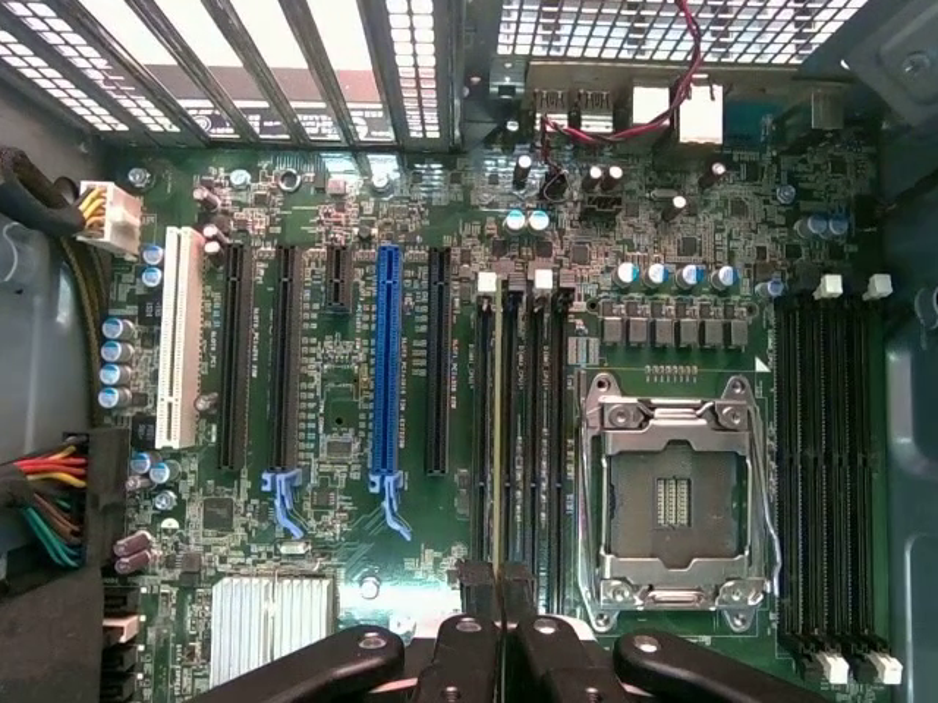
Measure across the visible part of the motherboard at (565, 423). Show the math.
True size ~ 30.3 cm
Opposite edges: (133, 436), (877, 415)
Apparent size = sqrt((877 - 133)**2 + (436 - 415)**2) = 744 px
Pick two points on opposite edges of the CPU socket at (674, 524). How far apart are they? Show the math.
True size ~ 8.3 cm
Opposite edges: (674, 399), (674, 608)
Apparent size = 608 - 399 = 209 px
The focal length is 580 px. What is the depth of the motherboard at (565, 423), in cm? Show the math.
Distance = focal length * true size / apparent size = 580 * 30.3 / 744 = 23.6 cm
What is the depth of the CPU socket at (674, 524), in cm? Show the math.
Distance = focal length * true size / apparent size = 580 * 8.3 / 209 = 23.0 cm
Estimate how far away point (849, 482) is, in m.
0.234
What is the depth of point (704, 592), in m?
0.227
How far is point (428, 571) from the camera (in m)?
0.230
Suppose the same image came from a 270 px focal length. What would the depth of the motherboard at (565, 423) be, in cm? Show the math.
Distance = focal length * true size / apparent size = 270 * 30.3 / 744 = 11.0 cm
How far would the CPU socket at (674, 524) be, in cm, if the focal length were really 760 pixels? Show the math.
Distance = focal length * true size / apparent size = 760 * 8.3 / 209 = 30.2 cm
